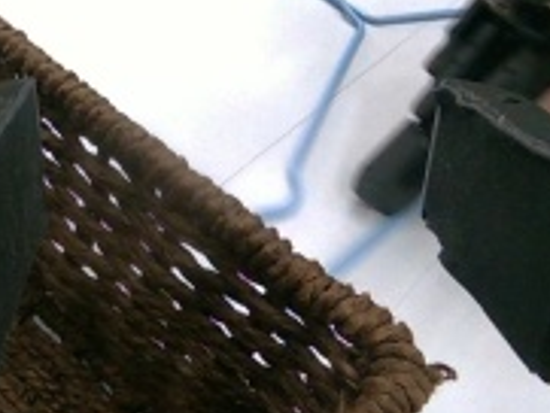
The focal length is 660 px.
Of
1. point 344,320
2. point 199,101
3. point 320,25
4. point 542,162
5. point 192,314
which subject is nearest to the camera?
point 542,162

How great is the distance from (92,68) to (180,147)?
66mm

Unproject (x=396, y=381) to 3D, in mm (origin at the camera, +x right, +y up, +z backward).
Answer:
(22, -32, -126)

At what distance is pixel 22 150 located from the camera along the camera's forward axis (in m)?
0.098

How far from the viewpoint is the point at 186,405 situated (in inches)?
7.89

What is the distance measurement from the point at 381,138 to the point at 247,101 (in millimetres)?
71

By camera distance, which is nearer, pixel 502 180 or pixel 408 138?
pixel 502 180

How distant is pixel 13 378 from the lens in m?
0.221

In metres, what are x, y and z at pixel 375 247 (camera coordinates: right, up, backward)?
(0.043, -0.018, -0.301)

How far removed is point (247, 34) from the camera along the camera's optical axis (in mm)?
371

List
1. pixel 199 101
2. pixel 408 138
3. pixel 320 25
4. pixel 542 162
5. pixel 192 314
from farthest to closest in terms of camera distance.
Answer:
pixel 320 25, pixel 199 101, pixel 408 138, pixel 192 314, pixel 542 162

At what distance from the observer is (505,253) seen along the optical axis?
0.097m

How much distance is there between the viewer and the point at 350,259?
294 millimetres

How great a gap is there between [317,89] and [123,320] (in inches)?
7.88

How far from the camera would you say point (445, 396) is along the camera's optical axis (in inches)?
10.44

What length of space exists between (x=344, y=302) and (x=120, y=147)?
0.211ft

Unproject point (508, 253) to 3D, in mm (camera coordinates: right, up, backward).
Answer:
(32, -6, -96)

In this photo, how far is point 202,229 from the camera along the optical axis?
5.88 inches

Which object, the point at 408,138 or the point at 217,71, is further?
the point at 217,71

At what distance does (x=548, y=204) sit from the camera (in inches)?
3.46

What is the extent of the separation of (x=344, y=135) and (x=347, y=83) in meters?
0.041

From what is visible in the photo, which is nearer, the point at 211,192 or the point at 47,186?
the point at 211,192
